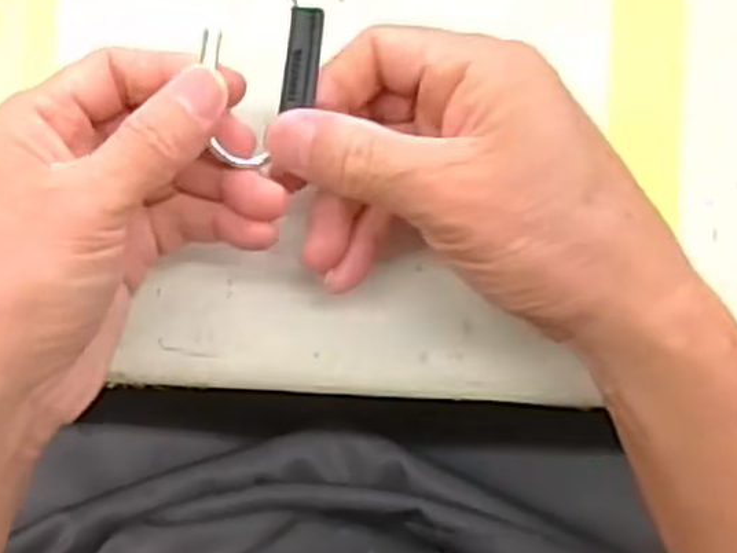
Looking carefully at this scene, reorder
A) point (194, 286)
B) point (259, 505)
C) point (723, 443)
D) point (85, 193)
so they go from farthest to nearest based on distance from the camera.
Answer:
point (259, 505)
point (194, 286)
point (723, 443)
point (85, 193)

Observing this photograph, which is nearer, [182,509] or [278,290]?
[278,290]

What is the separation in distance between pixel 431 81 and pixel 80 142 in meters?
0.106

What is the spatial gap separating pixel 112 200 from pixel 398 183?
0.080 metres

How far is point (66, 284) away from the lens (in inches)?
9.74

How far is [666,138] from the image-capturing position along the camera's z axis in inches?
13.61

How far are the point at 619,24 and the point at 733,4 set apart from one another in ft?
0.124

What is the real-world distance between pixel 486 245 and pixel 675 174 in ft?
0.332

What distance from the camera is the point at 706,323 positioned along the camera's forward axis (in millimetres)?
278

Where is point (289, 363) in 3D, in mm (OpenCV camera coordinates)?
(-28, 30, 338)

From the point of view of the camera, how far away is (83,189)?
0.826ft

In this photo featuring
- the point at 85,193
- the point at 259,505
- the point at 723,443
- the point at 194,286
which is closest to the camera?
the point at 85,193

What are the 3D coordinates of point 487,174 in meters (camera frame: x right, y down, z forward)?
(0.031, -0.028, 0.275)

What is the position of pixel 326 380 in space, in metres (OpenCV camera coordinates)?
(-0.016, 0.035, 0.338)

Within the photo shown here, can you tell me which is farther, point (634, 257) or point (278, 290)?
point (278, 290)

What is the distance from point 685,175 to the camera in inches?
13.62

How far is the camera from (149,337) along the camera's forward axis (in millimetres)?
335

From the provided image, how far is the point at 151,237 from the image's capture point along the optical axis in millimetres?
307

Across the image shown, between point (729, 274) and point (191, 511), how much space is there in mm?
233

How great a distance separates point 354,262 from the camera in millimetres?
313

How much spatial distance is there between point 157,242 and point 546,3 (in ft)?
0.513

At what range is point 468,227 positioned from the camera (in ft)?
0.909

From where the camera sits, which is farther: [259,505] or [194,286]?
[259,505]
